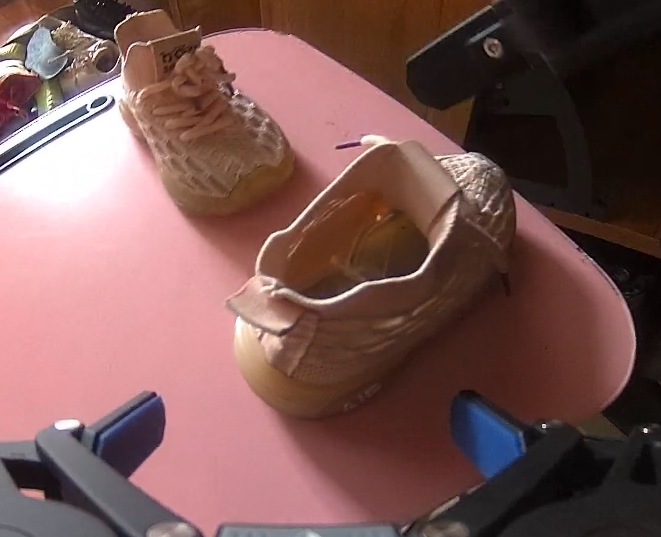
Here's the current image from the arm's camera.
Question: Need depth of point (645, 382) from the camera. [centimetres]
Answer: 42.4 cm or so.

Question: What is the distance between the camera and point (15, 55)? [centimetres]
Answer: About 74.0 cm from the camera.

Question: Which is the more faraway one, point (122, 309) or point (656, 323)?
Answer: Point (656, 323) lies farther out.

